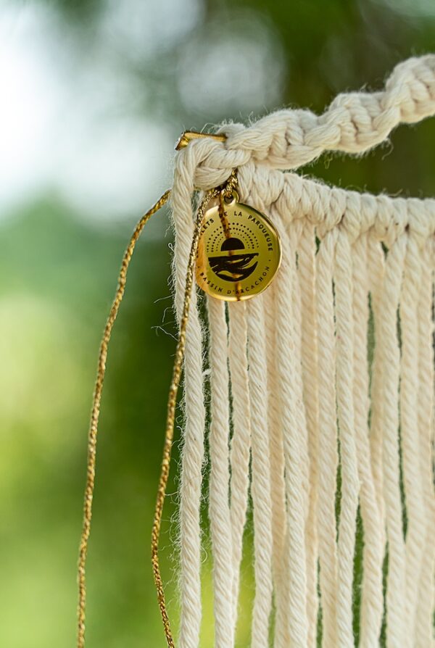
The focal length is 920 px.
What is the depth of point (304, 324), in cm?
17.9
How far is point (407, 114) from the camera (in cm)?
17.1
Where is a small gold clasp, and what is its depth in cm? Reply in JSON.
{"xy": [196, 135], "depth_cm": 16.4}
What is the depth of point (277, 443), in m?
0.173
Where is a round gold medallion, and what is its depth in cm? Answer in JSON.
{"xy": [235, 251], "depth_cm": 16.6}
